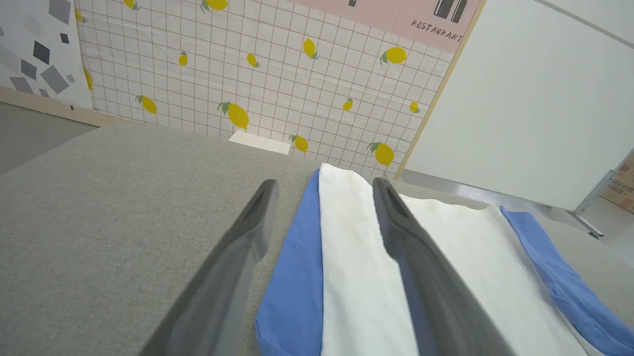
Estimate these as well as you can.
Any idea how far the point at 262,123 is from the point at 255,14 in inches? Digits only. 14.4
The point at 255,14: more than 20 inches from the lens or not? Yes or no? yes
What depth does the camera see the point at 374,244 at in inches? Digits only. 11.8
Out of the point at 262,123 and the point at 116,208, which one is the farther away? point at 262,123
